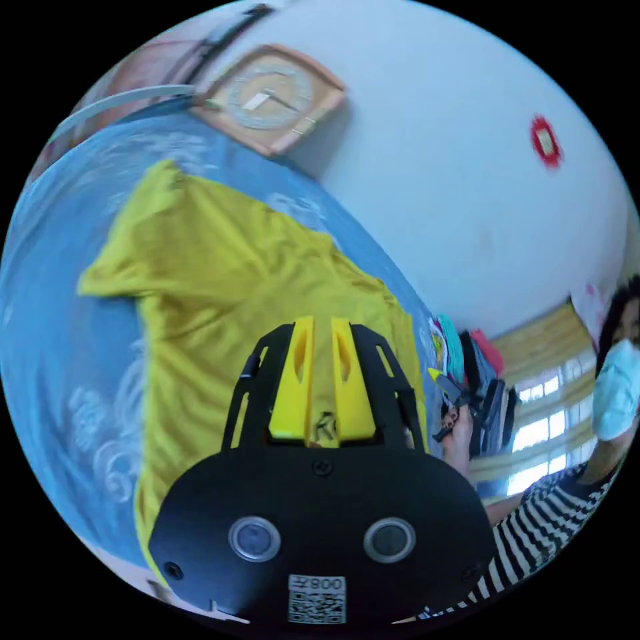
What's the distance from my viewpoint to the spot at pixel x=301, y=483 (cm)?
4.2 centimeters

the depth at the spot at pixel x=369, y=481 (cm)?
4.2 centimeters

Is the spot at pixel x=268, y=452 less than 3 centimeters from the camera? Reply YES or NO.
NO

